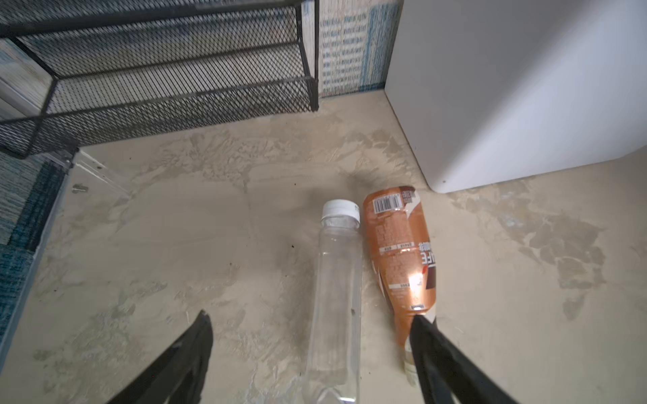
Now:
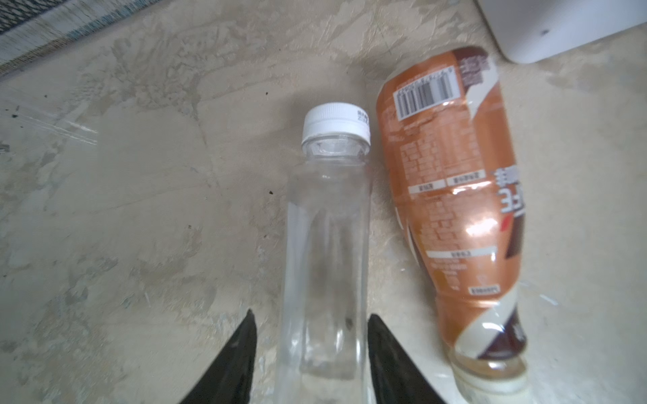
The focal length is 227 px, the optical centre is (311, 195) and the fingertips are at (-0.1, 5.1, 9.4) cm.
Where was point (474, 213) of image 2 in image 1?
[410, 263]
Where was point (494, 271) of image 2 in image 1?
[421, 296]
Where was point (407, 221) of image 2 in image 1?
[378, 268]
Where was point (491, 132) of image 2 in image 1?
[416, 225]
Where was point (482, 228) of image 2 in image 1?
[413, 271]
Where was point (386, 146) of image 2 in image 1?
[368, 226]
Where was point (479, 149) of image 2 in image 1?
[411, 232]
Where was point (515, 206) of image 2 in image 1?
[429, 261]
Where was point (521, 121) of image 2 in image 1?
[439, 222]
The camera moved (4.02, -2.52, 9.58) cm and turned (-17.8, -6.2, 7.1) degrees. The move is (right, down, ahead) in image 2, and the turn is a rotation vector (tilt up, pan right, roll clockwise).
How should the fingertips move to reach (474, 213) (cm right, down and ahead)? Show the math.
Match in image 1: (410, 263)
Lens distortion: small, but non-square pixels can throw off triangulation
Estimated depth ≈ 9.7 cm
Right of the camera = (x − centre x) × depth ÷ focal length = (474 − 311) × 9.7 ÷ 227 = 7.0 cm
Down from the camera = (y − centre y) × depth ÷ focal length = (213 − 195) × 9.7 ÷ 227 = 0.8 cm
Offset = (right, down, depth) − fingertips = (7.0, 0.8, 9.7) − (-0.1, 5.1, 9.4) = (7.1, -4.3, 0.3) cm
Between the fingers? no
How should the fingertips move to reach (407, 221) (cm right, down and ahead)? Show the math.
Match in image 1: (378, 268)
Lens distortion: small, but non-square pixels can throw off triangulation
Estimated depth ≈ 11.8 cm
Right of the camera = (x − centre x) × depth ÷ focal length = (407 − 311) × 11.8 ÷ 227 = 5.0 cm
Down from the camera = (y − centre y) × depth ÷ focal length = (221 − 195) × 11.8 ÷ 227 = 1.4 cm
Offset = (right, down, depth) − fingertips = (5.0, 1.4, 11.8) − (-0.1, 5.1, 9.4) = (5.1, -3.7, 2.4) cm
Between the fingers? no
